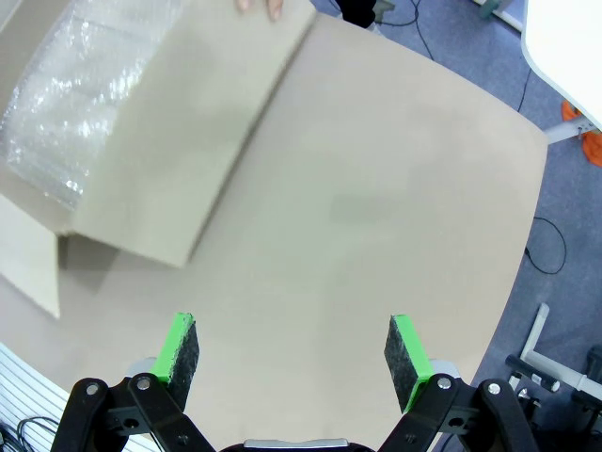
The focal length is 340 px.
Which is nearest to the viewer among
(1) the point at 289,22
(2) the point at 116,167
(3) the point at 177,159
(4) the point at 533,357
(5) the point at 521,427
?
(5) the point at 521,427

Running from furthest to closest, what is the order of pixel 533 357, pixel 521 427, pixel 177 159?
pixel 533 357 > pixel 177 159 > pixel 521 427

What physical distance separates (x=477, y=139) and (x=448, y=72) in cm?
9.6

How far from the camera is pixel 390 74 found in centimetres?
37.9

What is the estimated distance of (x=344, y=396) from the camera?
374 millimetres

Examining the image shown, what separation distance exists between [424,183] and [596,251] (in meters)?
1.78

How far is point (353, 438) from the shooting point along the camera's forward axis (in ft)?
1.23

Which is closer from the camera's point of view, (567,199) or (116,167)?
(116,167)

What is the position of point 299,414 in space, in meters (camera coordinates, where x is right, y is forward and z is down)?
(-0.002, 0.372, 0.219)

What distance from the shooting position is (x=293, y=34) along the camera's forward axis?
351mm

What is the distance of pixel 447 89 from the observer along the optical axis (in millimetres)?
382

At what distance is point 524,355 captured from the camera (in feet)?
4.23

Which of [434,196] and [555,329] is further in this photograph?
[555,329]

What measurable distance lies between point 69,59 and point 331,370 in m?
0.54

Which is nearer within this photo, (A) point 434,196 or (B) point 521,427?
(B) point 521,427

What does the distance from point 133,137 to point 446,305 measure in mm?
383

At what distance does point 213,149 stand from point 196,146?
22 millimetres

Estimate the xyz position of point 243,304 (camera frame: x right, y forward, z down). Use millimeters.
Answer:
(-65, 369, 80)

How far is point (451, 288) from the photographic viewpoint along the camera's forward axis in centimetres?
37.9

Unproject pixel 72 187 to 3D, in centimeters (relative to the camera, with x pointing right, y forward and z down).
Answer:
(-28.2, 35.2, -5.5)

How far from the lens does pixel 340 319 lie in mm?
373

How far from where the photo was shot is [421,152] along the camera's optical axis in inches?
14.91

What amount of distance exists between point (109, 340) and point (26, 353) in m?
0.17
